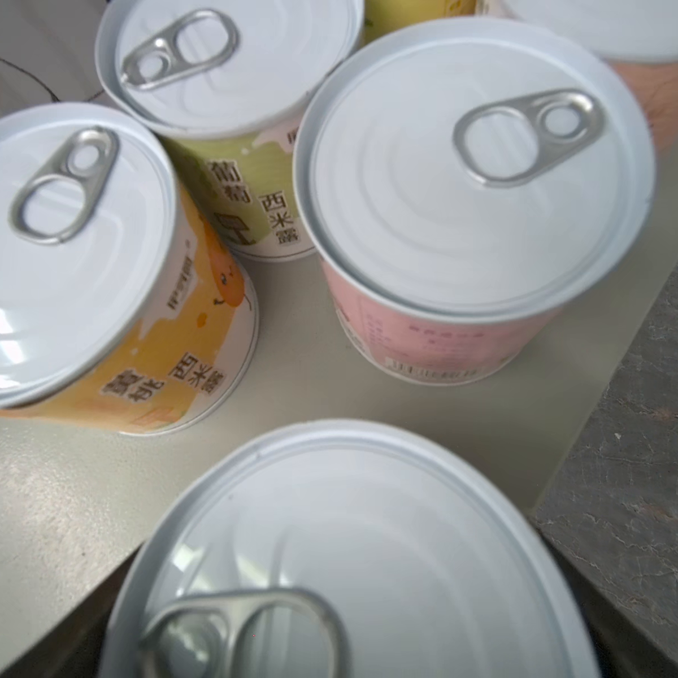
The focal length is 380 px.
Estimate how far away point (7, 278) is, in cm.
8.9
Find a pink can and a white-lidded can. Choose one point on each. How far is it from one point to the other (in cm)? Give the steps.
Pink can: pixel (477, 159), depth ~ 8.6 cm
White-lidded can: pixel (217, 72), depth ~ 10.3 cm
Gap across the image ~ 7.0 cm
Depth gap = 10.3 - 8.6 = 1.7 cm
Total distance = sqrt(gap across the image**2 + depth gap**2) = sqrt(7.0**2 + 1.7**2) = 7.2 cm
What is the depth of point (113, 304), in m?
0.083
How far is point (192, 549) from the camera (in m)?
0.068
